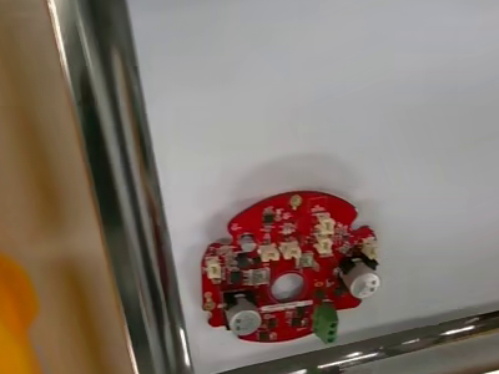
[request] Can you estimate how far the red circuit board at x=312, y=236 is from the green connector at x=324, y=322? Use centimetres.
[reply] 4.9 centimetres
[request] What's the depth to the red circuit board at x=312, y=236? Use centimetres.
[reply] 23.9 centimetres
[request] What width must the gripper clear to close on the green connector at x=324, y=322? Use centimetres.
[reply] 1.3 centimetres
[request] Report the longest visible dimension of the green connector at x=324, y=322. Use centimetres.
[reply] 2.2 centimetres
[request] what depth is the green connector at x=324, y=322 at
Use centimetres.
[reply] 25.7 centimetres
